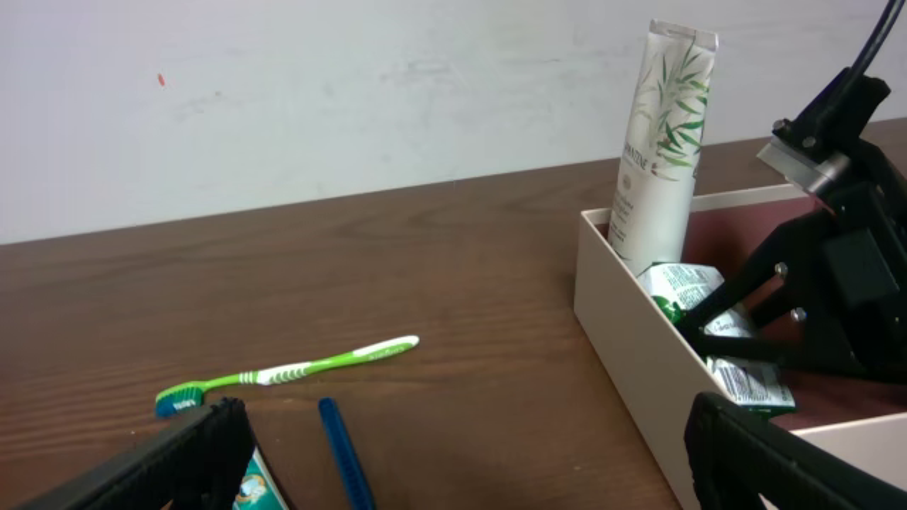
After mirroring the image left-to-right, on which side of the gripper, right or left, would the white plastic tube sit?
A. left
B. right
A
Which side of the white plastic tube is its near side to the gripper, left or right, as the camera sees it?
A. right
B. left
B
